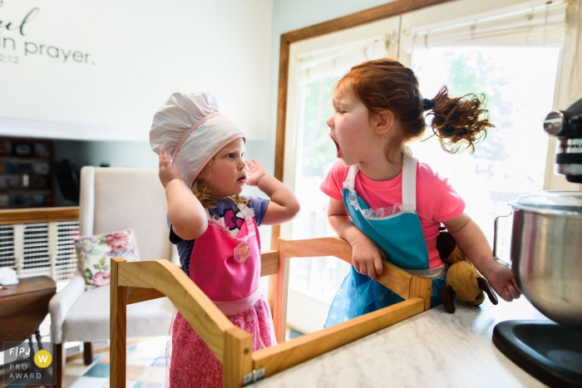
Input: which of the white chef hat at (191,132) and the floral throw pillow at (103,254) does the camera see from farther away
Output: The floral throw pillow is farther.
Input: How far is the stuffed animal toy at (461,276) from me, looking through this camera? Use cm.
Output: 91.7 cm from the camera.
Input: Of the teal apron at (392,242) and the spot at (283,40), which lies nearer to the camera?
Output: It looks like the teal apron at (392,242) is nearer.
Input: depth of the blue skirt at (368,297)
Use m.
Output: 1.090 m, roughly.
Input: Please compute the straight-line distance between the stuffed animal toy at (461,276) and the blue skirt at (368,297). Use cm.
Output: 24.6 cm
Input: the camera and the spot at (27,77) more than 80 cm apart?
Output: Yes.
